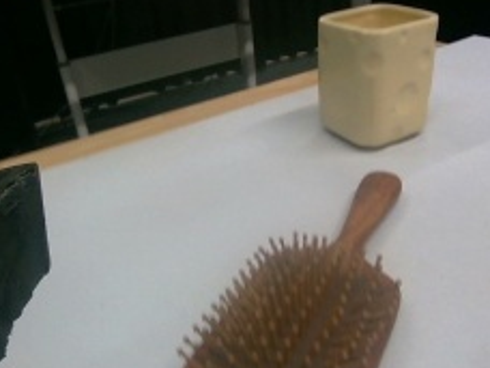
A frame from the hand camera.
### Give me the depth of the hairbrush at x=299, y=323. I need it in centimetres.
22 centimetres

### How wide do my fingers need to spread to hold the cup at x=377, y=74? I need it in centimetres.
10 centimetres

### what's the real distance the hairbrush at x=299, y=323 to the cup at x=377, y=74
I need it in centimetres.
24 centimetres

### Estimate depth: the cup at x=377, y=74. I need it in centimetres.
39 centimetres

